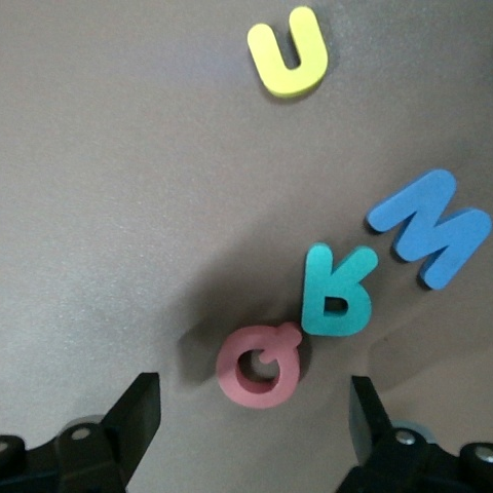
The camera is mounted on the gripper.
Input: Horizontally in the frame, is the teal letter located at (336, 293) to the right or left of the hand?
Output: right
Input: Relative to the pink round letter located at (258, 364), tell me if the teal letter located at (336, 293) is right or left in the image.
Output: right
